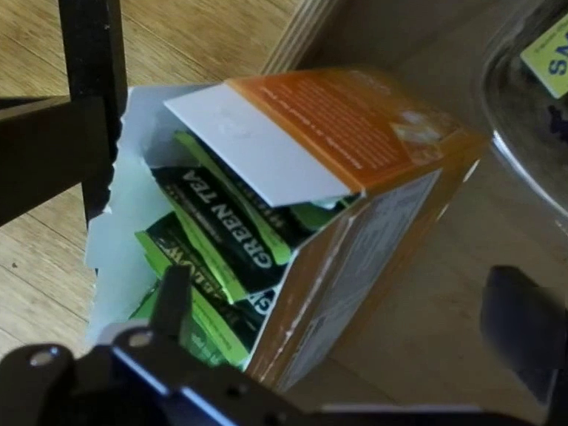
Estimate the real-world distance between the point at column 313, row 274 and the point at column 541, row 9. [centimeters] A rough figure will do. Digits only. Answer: 15
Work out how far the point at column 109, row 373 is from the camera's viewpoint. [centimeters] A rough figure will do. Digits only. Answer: 11
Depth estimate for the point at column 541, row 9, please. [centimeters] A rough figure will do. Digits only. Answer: 23
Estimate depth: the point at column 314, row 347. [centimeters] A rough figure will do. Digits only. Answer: 25
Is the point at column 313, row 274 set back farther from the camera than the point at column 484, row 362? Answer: Nope
